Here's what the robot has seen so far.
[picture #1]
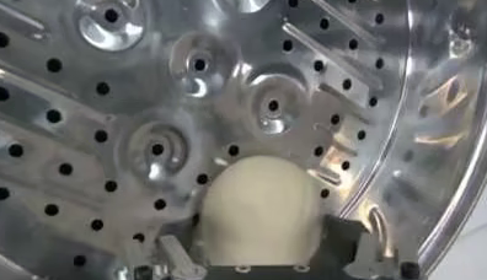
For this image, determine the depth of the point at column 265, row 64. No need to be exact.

around 23 centimetres

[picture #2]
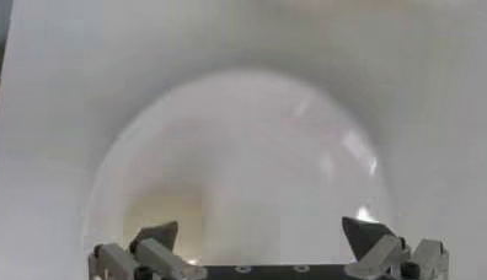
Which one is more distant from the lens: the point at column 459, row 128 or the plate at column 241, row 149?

the point at column 459, row 128

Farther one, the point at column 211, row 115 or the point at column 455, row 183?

the point at column 455, row 183

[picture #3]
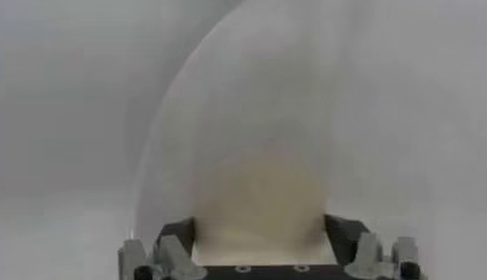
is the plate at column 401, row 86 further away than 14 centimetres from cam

yes

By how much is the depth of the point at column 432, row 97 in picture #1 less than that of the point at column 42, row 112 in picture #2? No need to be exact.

12 centimetres

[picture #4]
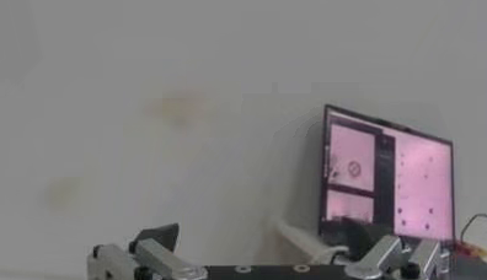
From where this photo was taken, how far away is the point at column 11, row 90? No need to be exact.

around 63 centimetres

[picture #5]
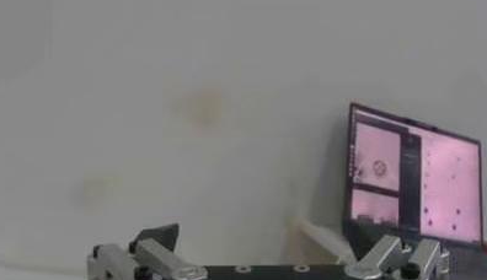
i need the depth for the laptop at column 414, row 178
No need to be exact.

around 80 centimetres

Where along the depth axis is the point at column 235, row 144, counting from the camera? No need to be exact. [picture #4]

around 77 centimetres

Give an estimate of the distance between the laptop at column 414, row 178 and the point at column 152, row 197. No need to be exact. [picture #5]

around 51 centimetres

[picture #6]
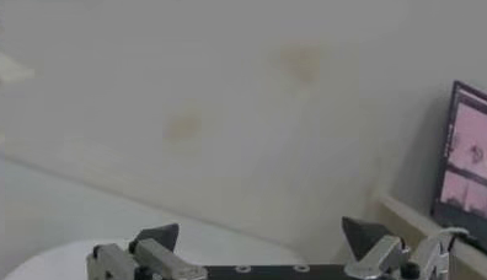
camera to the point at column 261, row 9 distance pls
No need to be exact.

around 68 centimetres

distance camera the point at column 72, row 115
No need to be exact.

around 64 centimetres

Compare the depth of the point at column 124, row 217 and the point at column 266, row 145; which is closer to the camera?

the point at column 124, row 217

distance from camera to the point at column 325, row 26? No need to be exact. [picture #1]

around 24 centimetres

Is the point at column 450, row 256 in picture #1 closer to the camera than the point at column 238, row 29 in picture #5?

yes

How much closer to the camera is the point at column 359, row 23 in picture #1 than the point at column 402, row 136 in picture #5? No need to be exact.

57 centimetres

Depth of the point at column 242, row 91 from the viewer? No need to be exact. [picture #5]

around 75 centimetres

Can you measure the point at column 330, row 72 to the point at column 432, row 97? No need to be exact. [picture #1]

around 6 centimetres

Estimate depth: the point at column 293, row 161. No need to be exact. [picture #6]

around 73 centimetres

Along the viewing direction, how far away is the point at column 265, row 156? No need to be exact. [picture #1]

around 25 centimetres

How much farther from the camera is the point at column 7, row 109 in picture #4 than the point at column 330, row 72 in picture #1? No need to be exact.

38 centimetres

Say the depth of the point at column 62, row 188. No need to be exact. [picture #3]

around 23 centimetres

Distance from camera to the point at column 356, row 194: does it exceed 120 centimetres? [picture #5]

no

